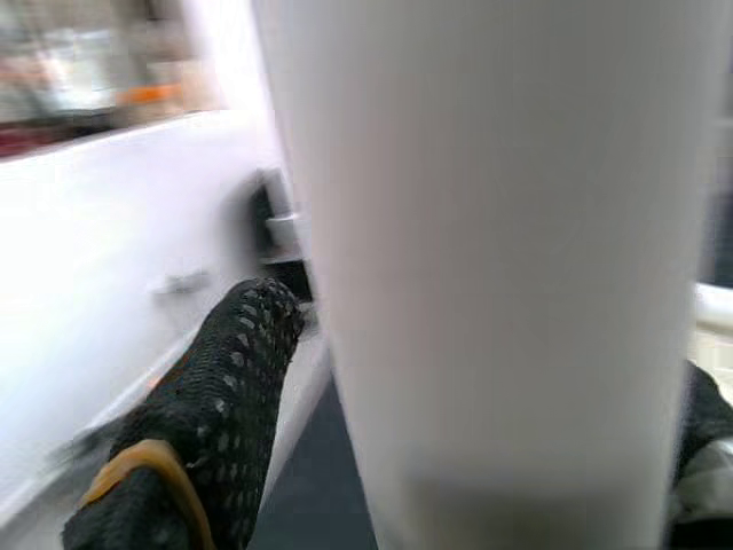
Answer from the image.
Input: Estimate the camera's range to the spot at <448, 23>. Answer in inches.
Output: Roughly 2.9 inches.
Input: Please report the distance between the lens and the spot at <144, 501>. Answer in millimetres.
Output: About 75 millimetres.
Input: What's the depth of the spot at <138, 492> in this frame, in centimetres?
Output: The depth is 7.6 centimetres.
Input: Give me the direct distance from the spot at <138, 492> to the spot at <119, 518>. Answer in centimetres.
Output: Roughly 0.4 centimetres.
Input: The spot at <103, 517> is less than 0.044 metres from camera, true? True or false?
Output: false
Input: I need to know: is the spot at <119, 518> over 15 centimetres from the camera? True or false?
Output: false
